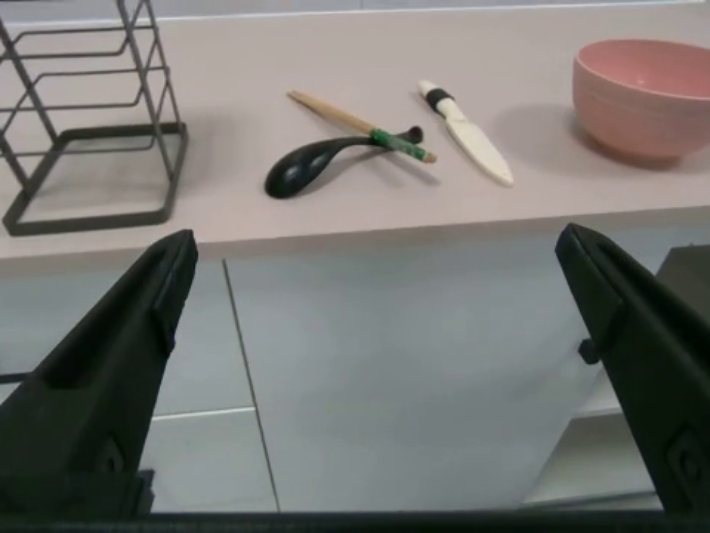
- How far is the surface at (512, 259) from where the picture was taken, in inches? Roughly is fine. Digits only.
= 16
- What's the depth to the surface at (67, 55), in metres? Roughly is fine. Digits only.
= 0.61
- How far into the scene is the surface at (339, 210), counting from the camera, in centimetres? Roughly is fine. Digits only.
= 37
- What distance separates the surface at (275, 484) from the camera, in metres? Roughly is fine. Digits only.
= 0.63
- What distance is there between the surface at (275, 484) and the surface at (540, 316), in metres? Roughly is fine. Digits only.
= 0.40
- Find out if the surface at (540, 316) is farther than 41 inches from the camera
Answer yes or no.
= No.
